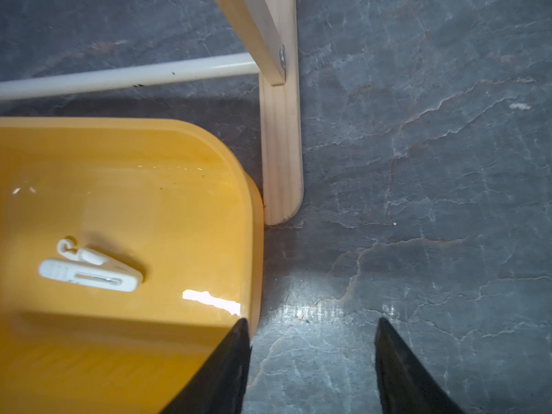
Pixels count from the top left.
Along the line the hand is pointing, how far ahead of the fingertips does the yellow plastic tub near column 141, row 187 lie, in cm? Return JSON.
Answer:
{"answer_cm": 11.4}
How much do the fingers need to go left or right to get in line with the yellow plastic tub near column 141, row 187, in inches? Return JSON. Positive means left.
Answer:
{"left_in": 5.6}
